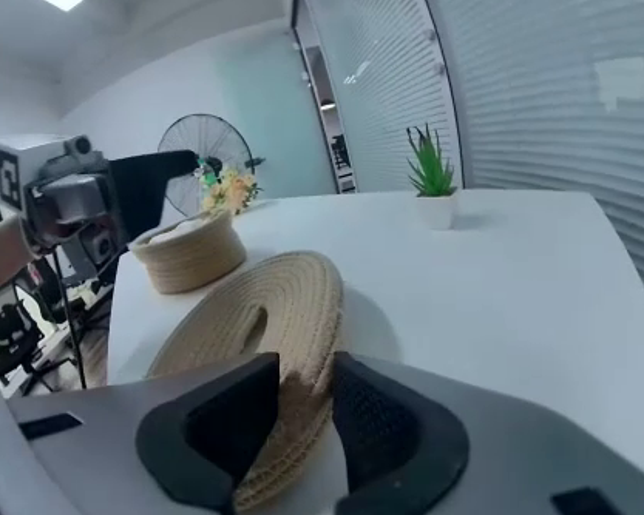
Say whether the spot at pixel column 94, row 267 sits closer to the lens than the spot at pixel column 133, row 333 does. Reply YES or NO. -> YES
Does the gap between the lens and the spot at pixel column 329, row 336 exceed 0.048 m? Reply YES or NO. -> YES
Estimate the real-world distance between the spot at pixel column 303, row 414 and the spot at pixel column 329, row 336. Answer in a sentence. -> distance from the spot at pixel column 303, row 414 to the spot at pixel column 329, row 336 is roughly 0.040 m
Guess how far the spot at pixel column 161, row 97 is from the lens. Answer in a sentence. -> Seen from the camera, the spot at pixel column 161, row 97 lies at a depth of 1.820 m.
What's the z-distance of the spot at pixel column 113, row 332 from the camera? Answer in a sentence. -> The camera is separated from the spot at pixel column 113, row 332 by 0.243 m.
